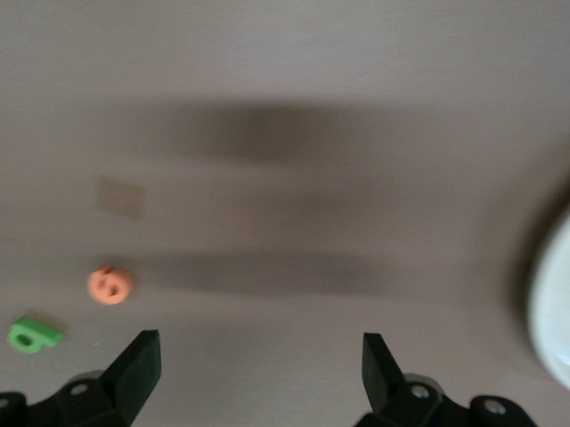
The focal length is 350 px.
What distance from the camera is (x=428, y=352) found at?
0.247 m

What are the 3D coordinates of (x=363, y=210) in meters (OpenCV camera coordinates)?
(0.047, -0.003, 0.211)

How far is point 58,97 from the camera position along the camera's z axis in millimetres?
195

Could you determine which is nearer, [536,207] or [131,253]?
[536,207]

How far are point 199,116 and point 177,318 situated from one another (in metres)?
0.144

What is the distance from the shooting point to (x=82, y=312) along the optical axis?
9.84 inches

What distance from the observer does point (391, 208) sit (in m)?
0.209

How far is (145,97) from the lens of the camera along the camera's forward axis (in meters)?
0.193

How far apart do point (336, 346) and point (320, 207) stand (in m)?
0.108

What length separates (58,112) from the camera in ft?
0.650

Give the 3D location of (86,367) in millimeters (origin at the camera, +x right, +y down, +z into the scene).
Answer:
(-158, 121, 270)

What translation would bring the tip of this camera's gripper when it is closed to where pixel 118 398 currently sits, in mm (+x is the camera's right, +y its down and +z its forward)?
(-45, 1, -51)

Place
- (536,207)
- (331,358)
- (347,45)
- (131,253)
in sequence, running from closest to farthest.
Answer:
1. (347,45)
2. (536,207)
3. (131,253)
4. (331,358)

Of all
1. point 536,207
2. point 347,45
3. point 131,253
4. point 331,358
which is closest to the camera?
point 347,45

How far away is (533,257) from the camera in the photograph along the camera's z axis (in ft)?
0.705

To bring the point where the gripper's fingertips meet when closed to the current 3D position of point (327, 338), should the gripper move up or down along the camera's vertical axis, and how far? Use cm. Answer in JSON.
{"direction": "down", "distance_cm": 2.9}

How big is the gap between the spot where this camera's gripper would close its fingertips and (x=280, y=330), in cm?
8.6

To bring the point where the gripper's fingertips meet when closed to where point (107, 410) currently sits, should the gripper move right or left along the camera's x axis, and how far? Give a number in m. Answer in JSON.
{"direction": "left", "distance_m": 0.038}

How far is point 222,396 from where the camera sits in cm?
27.3

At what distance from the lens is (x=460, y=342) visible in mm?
242

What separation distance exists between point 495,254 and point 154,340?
203 mm

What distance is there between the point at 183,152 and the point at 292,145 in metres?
0.065

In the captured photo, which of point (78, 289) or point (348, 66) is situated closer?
point (348, 66)

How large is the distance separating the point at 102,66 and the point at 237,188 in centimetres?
9.9

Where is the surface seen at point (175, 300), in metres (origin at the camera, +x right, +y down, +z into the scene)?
(-0.079, 0.060, 0.242)

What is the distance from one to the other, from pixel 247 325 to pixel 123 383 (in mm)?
134

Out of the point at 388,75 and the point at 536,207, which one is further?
the point at 536,207
